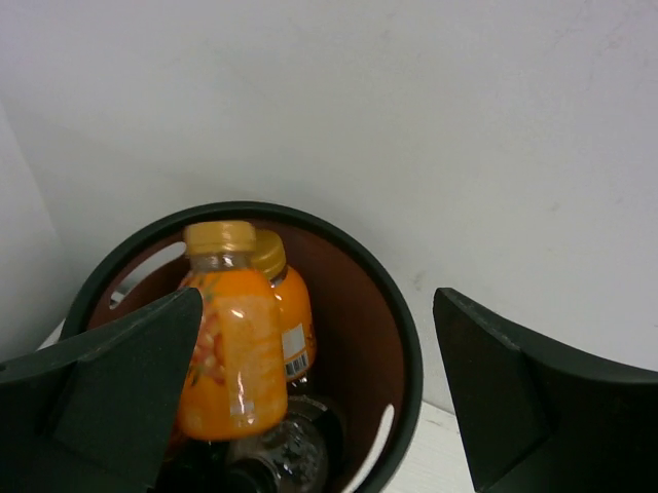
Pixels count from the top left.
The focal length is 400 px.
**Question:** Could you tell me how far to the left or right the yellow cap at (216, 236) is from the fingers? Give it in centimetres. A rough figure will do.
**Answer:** left: 6 centimetres

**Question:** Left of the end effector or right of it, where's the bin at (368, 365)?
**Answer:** right

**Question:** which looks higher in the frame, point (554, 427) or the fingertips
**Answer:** the fingertips

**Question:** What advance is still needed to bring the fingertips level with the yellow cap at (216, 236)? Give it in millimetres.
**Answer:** 67 millimetres

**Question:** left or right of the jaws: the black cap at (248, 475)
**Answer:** left

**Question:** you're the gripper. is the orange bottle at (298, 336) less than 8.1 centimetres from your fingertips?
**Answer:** no

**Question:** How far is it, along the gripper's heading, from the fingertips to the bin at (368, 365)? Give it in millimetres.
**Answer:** 34 millimetres

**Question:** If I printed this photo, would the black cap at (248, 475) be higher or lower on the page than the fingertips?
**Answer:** lower

